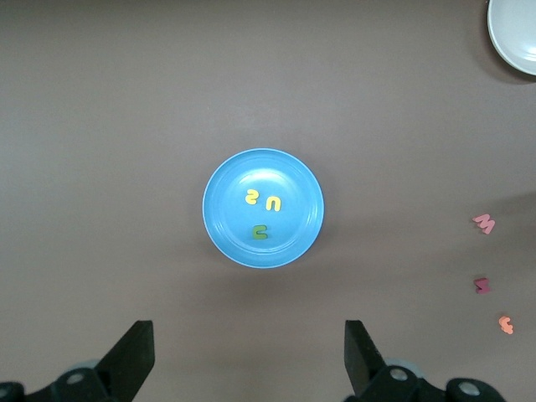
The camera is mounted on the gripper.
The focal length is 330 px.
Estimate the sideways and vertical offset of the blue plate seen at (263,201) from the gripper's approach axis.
left by 3 millimeters, up by 34 millimeters
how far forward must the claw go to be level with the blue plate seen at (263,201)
385 millimeters
